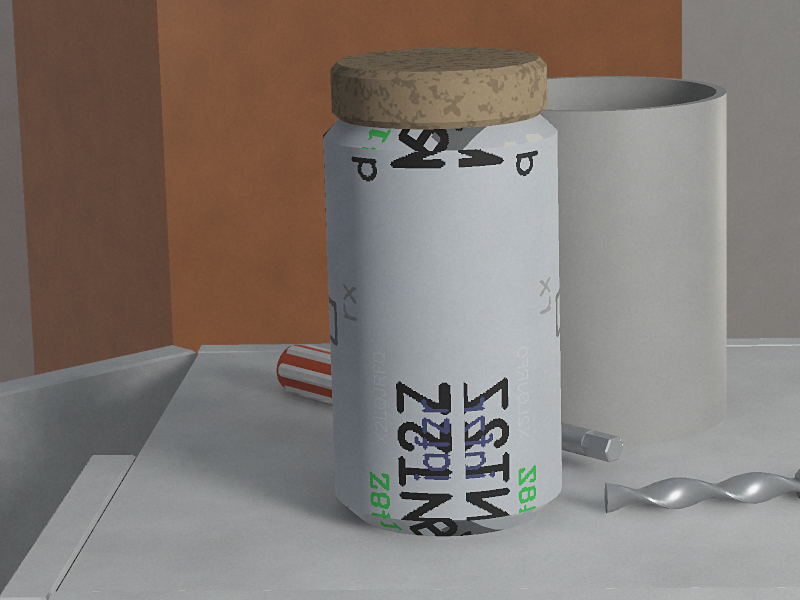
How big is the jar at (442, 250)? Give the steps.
True span: about 13.3 cm
Edges: (437, 48), (451, 535)
Span in the image = sqrt((451 - 437)^2 + (535 - 48)^2) = 487 px
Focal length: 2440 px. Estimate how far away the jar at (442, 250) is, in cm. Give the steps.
Distance from the camera = focal length * true span / span in the image = 2440 * 13.3 / 487 = 66.6 cm
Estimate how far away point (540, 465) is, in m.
0.660
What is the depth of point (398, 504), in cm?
65.3
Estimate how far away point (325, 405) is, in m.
0.797
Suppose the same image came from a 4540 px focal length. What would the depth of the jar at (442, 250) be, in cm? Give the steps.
Distance from the camera = focal length * true span / span in the image = 4540 * 13.3 / 487 = 124.0 cm
